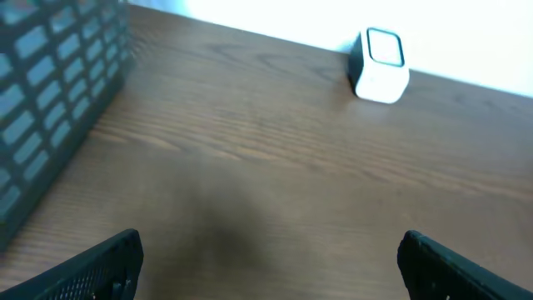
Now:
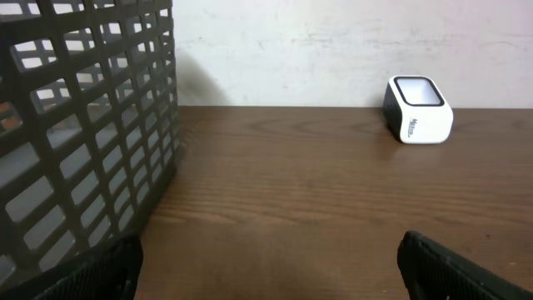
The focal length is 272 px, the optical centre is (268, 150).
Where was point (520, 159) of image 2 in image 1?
[447, 130]
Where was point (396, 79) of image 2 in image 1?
[368, 29]
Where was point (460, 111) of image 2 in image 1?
[415, 74]
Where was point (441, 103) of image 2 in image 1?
[402, 64]
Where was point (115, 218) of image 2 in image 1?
[46, 134]
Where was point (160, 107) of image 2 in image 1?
[104, 12]
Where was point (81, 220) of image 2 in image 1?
[4, 136]
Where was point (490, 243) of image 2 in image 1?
[398, 199]
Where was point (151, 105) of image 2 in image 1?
[93, 8]
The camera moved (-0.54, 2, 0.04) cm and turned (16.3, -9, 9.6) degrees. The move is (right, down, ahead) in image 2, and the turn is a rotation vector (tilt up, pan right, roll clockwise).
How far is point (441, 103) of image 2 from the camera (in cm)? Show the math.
Same point in image 1: (402, 64)
Lens distortion: small
Without the rotation = (402, 64) rotated by (-16.3, 9, -9.6) degrees = (439, 115)
Shift in y = 115 − 103 = 12 px
Pixels from centre = 115 − 150 = -35 px
Depth = (focal length × move down − pixels from centre × move ahead) ÷ shift = (272 × 2 − (-35) × 0.04) ÷ 12 = (544 − (-1.4)) ÷ 12 = 545.4 ÷ 12 = 45.4 cm
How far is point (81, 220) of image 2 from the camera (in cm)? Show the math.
Same point in image 1: (4, 136)
Lens distortion: small
Without the rotation = (4, 136) rotated by (-16.3, 9, -9.6) degrees = (74, 249)
Shift in y = 249 − 220 = 29 px
Pixels from centre = 249 − 150 = 99 px
Depth = (focal length × move down − pixels from centre × move ahead) ÷ shift = (272 × 2 − 99 × 0.04) ÷ 29 = (544 − 3.96) ÷ 29 = 540.04 ÷ 29 = 18.6 cm
